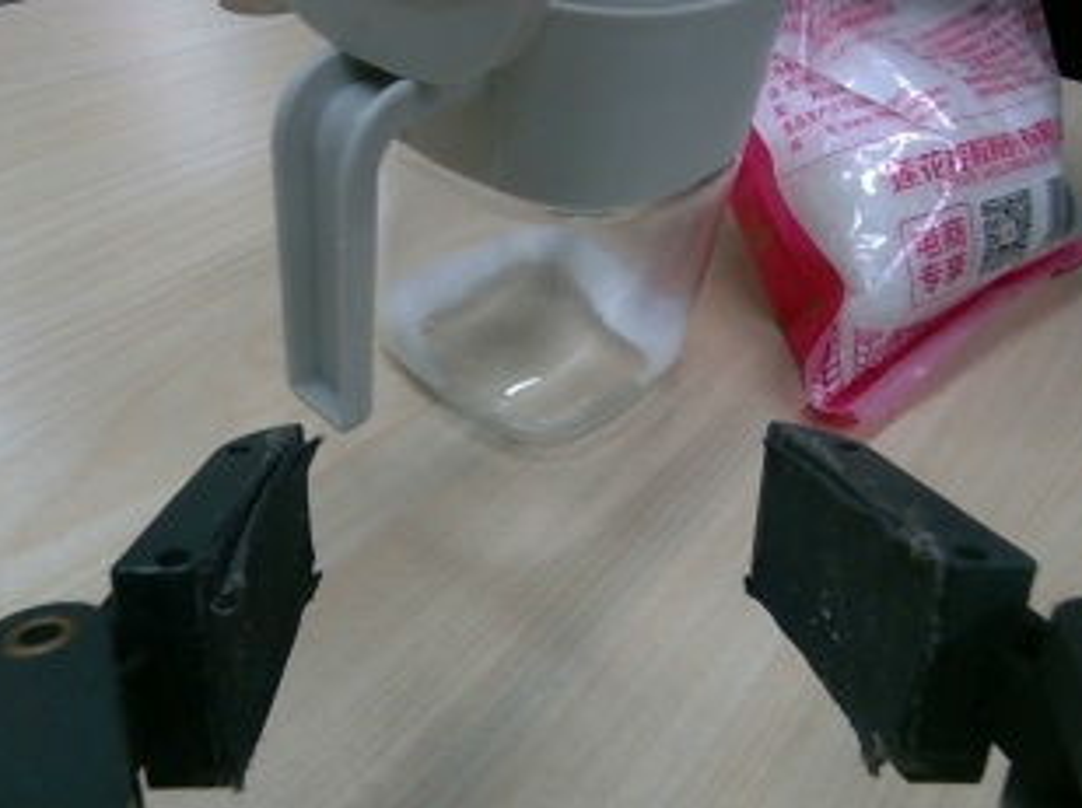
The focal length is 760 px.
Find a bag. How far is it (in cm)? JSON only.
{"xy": [922, 173], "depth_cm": 20.7}
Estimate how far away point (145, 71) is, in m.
0.356
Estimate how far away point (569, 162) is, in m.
0.138
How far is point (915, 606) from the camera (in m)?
0.070
